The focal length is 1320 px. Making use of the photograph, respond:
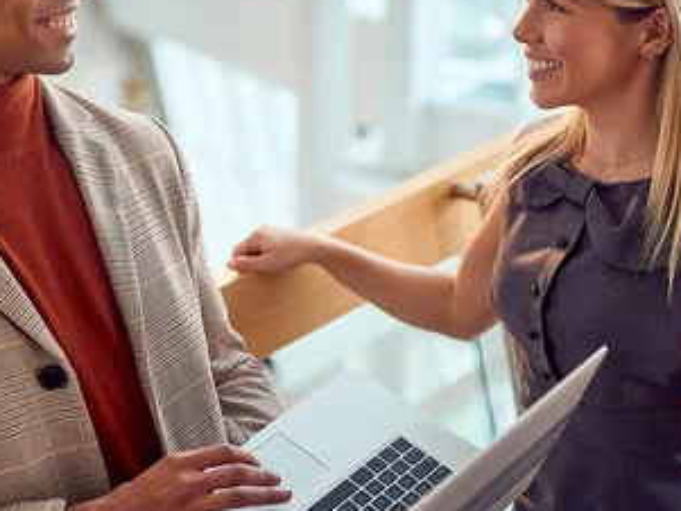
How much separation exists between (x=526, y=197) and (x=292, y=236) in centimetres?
33

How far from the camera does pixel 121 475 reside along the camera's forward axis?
4.73 ft

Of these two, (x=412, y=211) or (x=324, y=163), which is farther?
(x=324, y=163)

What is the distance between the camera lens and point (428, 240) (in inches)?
83.7

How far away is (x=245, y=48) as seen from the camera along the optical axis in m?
7.78

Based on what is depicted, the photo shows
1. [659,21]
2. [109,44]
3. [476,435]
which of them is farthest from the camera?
[109,44]

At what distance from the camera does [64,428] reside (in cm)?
135

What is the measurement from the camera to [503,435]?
1.22m

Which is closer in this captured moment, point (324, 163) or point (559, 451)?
point (559, 451)

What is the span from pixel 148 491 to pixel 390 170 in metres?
5.27

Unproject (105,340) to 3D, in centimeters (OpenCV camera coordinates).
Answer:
(-25, 9, 142)

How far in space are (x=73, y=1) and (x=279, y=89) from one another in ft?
22.5

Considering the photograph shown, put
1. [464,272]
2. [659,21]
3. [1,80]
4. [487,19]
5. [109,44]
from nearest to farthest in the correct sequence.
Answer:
1. [1,80]
2. [659,21]
3. [464,272]
4. [487,19]
5. [109,44]

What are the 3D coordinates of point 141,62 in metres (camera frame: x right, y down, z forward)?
(-1.39, -1.35, 9.18)

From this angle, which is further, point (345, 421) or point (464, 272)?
point (464, 272)

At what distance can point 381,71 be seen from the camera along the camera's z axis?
6558 millimetres

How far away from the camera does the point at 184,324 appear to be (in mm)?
1490

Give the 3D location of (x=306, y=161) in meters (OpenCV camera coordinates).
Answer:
(-0.16, -0.45, 6.29)

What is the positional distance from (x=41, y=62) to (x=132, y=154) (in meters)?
0.20

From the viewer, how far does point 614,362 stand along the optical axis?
1670 mm

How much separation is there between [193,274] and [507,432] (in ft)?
1.62

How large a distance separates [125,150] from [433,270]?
62 cm

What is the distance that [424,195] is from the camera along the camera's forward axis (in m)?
2.11
